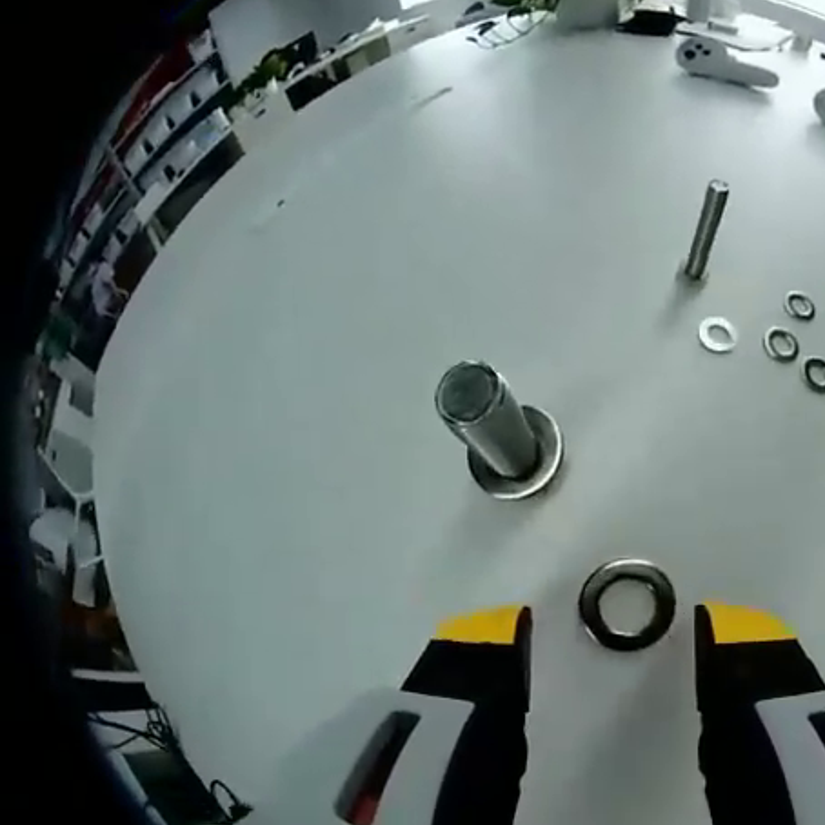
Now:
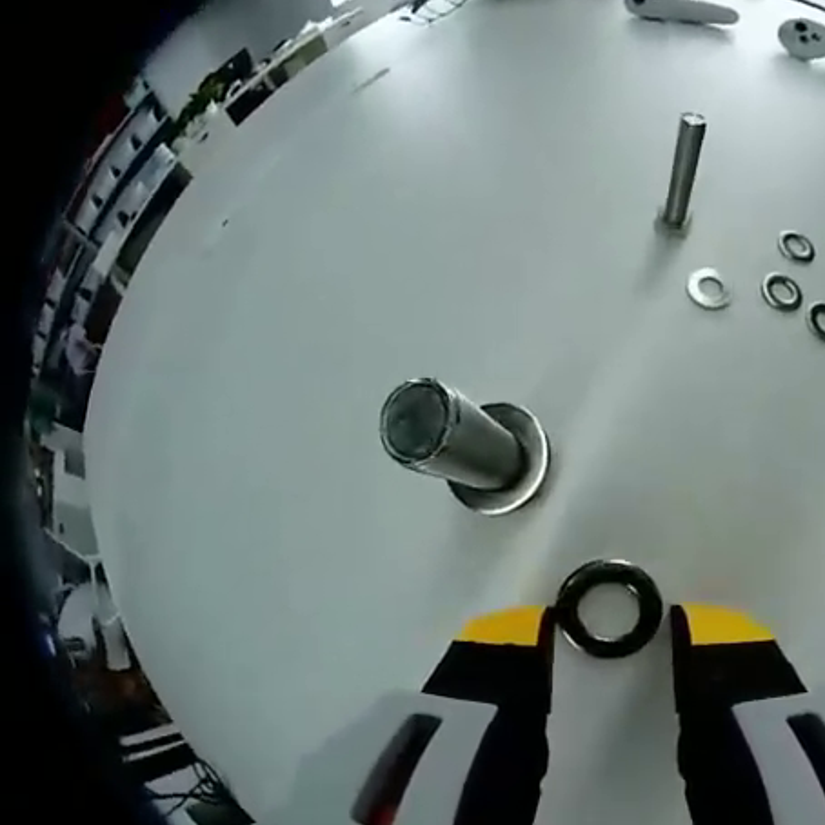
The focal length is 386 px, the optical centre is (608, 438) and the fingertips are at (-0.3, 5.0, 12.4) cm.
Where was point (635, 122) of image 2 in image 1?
[672, 173]
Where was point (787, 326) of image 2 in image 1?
[783, 374]
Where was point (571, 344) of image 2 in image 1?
[592, 367]
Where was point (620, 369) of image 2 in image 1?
[632, 395]
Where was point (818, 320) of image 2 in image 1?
[810, 373]
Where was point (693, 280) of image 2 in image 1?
[703, 326]
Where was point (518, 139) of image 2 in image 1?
[566, 177]
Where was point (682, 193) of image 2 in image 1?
[703, 250]
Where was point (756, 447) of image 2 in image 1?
[746, 476]
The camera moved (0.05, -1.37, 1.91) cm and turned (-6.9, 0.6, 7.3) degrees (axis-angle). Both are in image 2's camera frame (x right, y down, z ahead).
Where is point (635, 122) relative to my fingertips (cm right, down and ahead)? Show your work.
In image 1: (672, 173)
Lens distortion: too large to triangulate
Depth: about 17.7 cm
Right of the camera: about 1.6 cm
Down from the camera: about -19.3 cm
Offset = (right, down, depth) - fingertips = (1.6, -19.3, 17.7) - (-0.3, 5.0, 12.4) = (1.9, -24.3, 5.3) cm
Between the fingers? no
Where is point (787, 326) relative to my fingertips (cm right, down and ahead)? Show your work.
In image 1: (783, 374)
Lens distortion: too large to triangulate
Depth: about 14.5 cm
Right of the camera: about 7.5 cm
Down from the camera: about -4.7 cm
Offset = (right, down, depth) - fingertips = (7.5, -4.7, 14.5) - (-0.3, 5.0, 12.4) = (7.8, -9.7, 2.1) cm
Between the fingers? no
